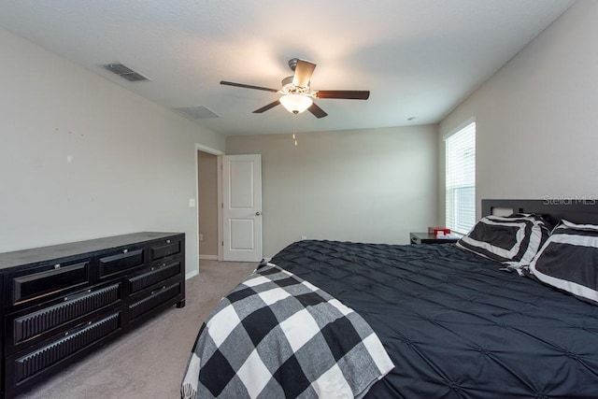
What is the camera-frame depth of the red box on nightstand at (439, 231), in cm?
360.6
